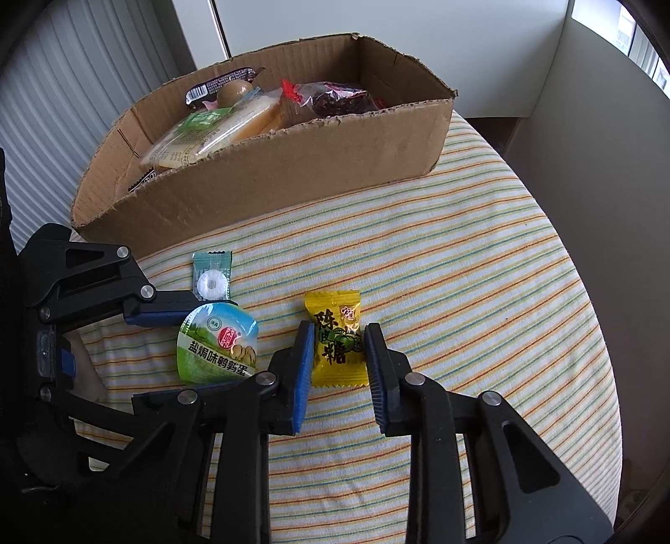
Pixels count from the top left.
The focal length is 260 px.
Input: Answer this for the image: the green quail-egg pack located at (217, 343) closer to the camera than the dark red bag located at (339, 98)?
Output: yes
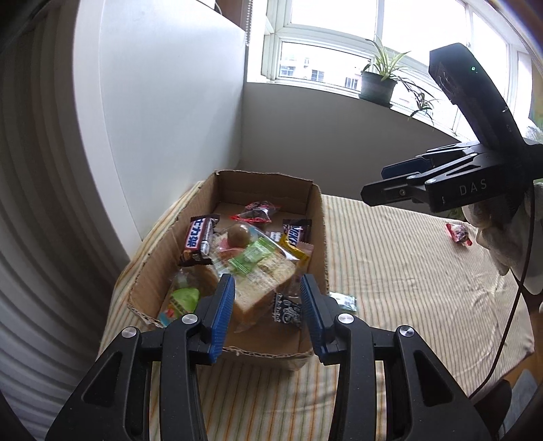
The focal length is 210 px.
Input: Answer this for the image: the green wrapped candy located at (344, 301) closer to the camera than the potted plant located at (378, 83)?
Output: yes
